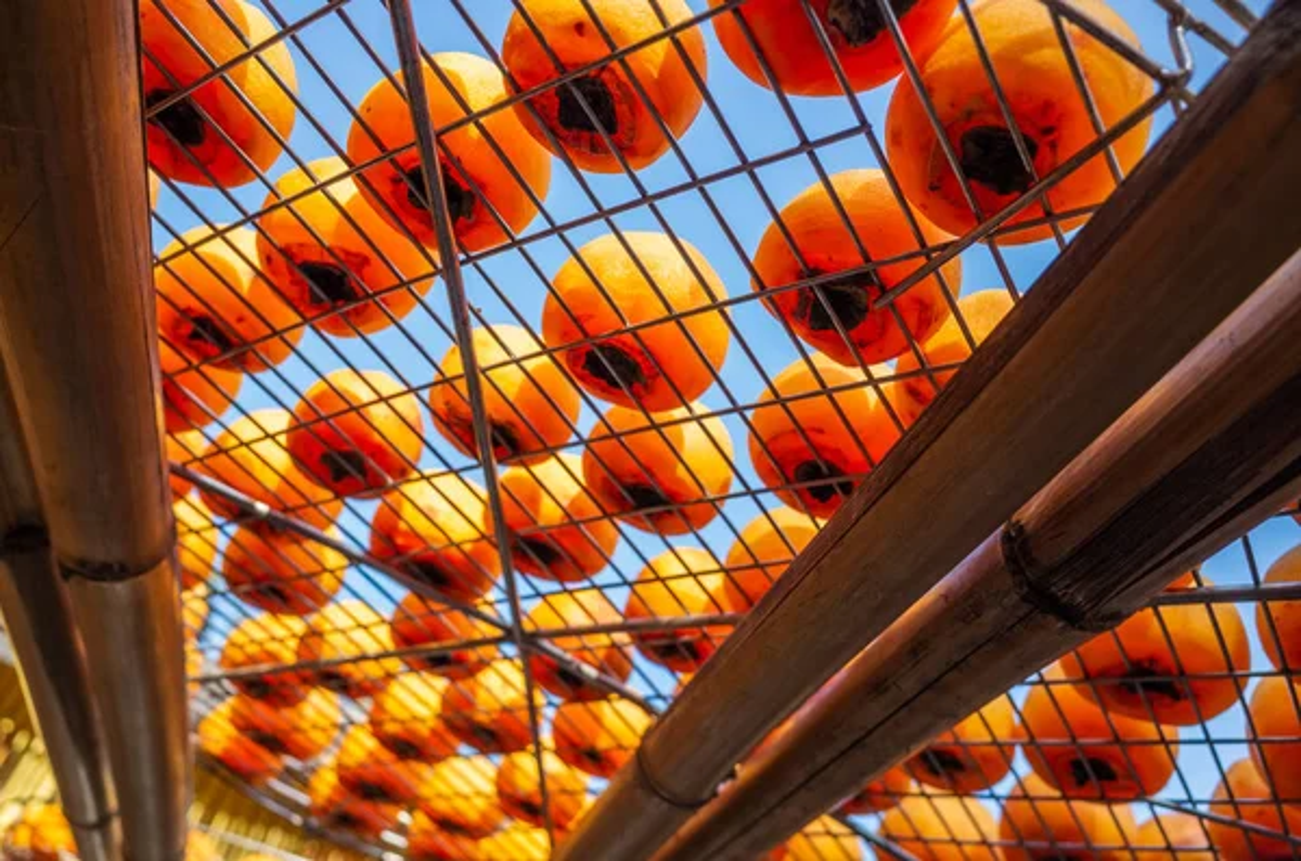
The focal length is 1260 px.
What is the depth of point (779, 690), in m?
0.426
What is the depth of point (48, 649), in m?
0.604
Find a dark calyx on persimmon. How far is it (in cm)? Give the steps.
Pixel: (996, 159)
Opposite edges: (959, 139), (1033, 176)
Apparent size = √((1033 − 959)² + (176 − 139)²) = 83 px
Real size ≈ 2.7 cm
Depth = focal length × real size ÷ apparent size = 1260 × 2.7 ÷ 83 = 41.0 cm
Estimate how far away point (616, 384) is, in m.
0.529
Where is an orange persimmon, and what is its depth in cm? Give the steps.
Pixel: (853, 252)
Opposite edges: (786, 204), (924, 339)
Apparent size = √((924 − 786)² + (339 − 204)²) = 193 px
Real size ≈ 7.0 cm
Depth = focal length × real size ÷ apparent size = 1260 × 7.0 ÷ 193 = 45.7 cm
